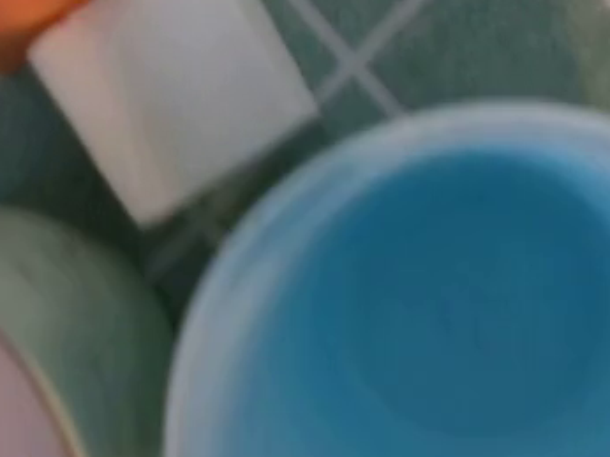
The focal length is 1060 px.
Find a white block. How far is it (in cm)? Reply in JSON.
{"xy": [175, 67], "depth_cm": 16.8}
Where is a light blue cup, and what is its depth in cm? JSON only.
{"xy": [508, 415], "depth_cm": 19.7}
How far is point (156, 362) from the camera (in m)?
0.18
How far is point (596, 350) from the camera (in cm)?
19.1
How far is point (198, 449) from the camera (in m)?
0.14
